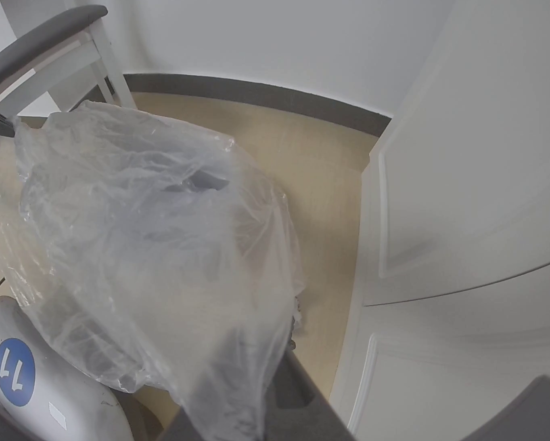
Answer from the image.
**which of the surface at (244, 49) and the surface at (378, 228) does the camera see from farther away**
Of the surface at (244, 49) and the surface at (378, 228), the more remote from the camera is the surface at (244, 49).

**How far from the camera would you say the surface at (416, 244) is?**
The surface at (416, 244) sits 273 millimetres from the camera.

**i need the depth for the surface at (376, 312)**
From the lens, the surface at (376, 312) is about 322 millimetres away.

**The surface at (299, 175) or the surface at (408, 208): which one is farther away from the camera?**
Of the surface at (299, 175) and the surface at (408, 208), the more distant from the viewpoint is the surface at (299, 175).

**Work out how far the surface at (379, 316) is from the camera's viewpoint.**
The z-distance from the camera to the surface at (379, 316) is 306 millimetres.

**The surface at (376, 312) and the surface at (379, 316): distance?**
Measured in 3D, the distance from the surface at (376, 312) to the surface at (379, 316) is 15 millimetres.

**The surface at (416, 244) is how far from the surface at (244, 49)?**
The surface at (244, 49) and the surface at (416, 244) are 669 millimetres apart.

